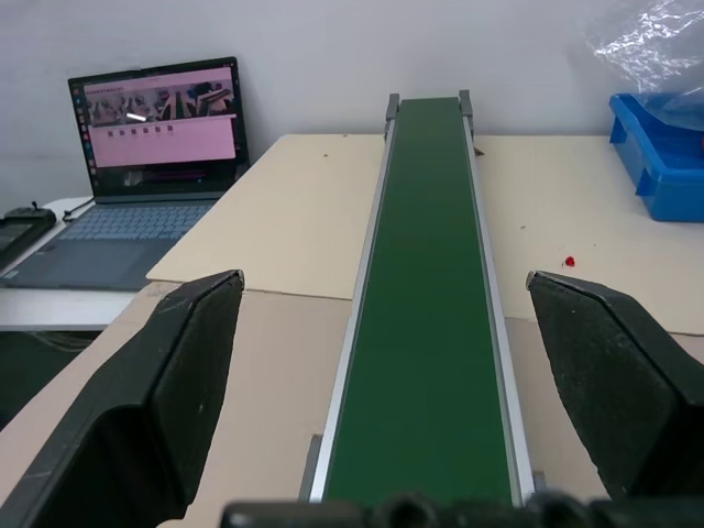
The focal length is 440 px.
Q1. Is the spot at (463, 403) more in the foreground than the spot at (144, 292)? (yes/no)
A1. yes

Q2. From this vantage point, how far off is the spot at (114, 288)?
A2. 58.1 cm

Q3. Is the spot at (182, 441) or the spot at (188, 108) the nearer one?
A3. the spot at (182, 441)

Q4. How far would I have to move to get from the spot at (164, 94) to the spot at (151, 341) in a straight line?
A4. 79.0 cm

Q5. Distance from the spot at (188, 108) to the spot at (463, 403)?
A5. 70.0 cm

